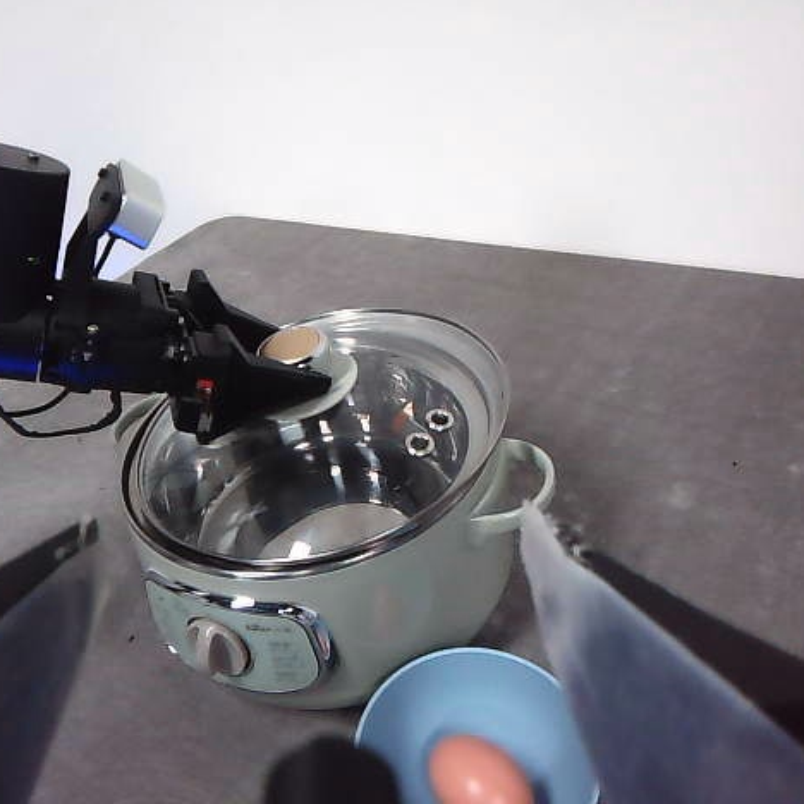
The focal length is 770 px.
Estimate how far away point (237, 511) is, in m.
0.56
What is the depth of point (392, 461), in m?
0.56
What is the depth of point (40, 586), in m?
0.10
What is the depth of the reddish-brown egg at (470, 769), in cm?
38.9
